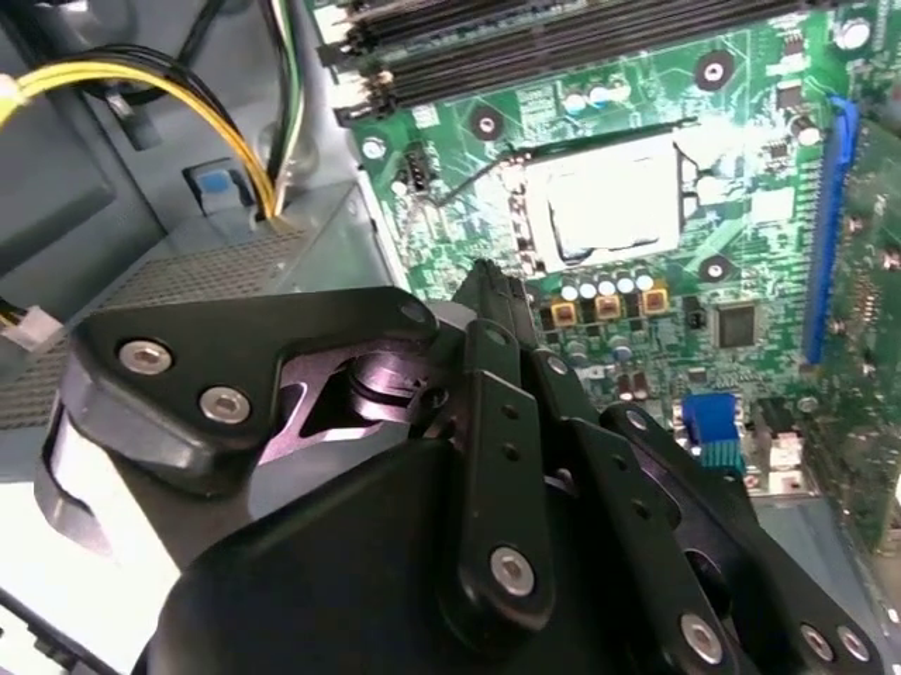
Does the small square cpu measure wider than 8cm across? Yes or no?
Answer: No.
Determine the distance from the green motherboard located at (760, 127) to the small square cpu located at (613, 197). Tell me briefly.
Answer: I'd say 5.3cm.
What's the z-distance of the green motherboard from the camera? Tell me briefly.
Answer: Somewhere near 18.7cm.
